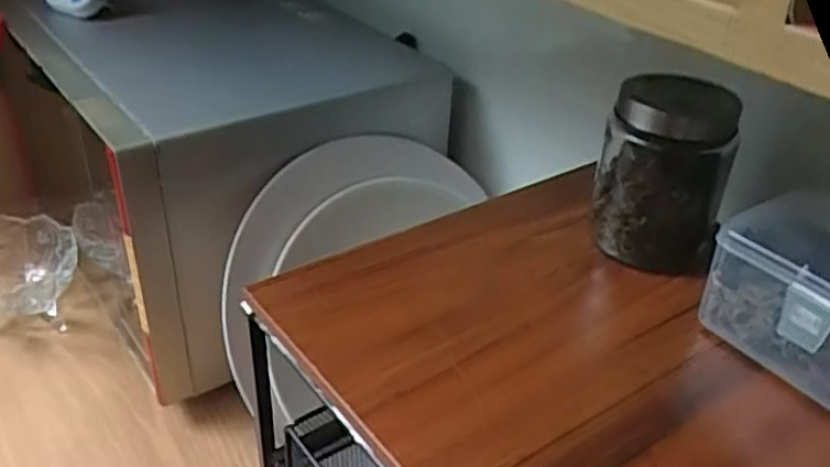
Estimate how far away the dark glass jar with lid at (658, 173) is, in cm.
45.9
